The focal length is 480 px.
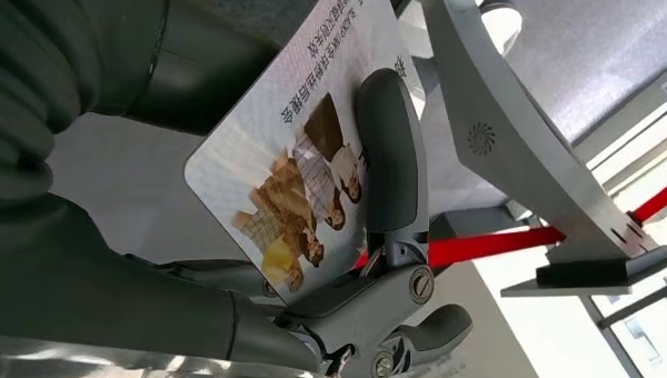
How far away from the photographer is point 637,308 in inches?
125.86

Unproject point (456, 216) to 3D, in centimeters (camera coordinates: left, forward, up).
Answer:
(-83.9, 318.3, -18.5)

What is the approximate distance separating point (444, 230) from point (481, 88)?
6.427 ft

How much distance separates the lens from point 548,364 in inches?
109.94

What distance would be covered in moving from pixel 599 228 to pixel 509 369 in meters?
2.077

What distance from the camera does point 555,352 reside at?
289.2 cm

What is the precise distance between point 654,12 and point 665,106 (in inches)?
39.71

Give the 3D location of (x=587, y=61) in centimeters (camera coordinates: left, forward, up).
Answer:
(-125.7, 224.9, 63.2)

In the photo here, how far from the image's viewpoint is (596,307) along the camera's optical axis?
3.417m

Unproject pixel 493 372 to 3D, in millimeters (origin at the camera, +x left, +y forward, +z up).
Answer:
(-1000, 2878, -1151)

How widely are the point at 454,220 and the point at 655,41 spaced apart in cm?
154.8

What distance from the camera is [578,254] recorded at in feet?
3.552

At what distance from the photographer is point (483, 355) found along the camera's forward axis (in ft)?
9.638

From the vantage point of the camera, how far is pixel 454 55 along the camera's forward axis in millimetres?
1346

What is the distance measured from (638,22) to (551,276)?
169.7 cm

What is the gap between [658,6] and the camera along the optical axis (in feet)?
6.786

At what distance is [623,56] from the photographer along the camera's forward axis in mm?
2347
